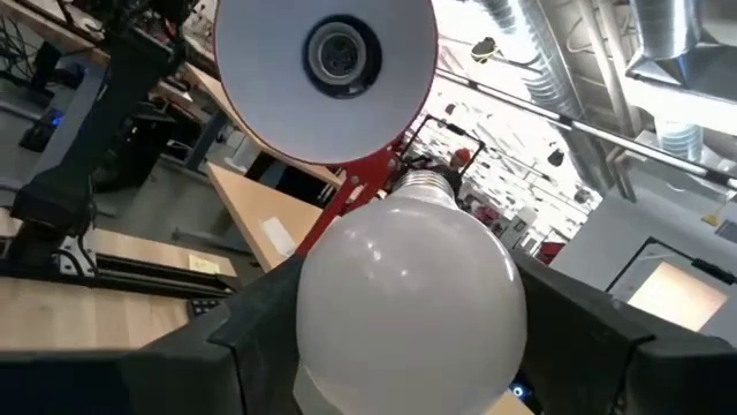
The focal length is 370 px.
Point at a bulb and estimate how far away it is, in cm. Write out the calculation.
Pixel: (412, 317)
Opposite edges: (298, 293), (523, 293)
Span in the image = 523 - 298 = 225 px
Physical span ≈ 5.2 cm
Distance = focal length · physical span / span in the image = 370 · 5.2 / 225 = 8.6 cm
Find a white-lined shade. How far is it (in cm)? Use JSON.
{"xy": [326, 130], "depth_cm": 23.5}
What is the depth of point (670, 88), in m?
2.152
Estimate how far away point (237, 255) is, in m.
2.458
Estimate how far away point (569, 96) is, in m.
3.488
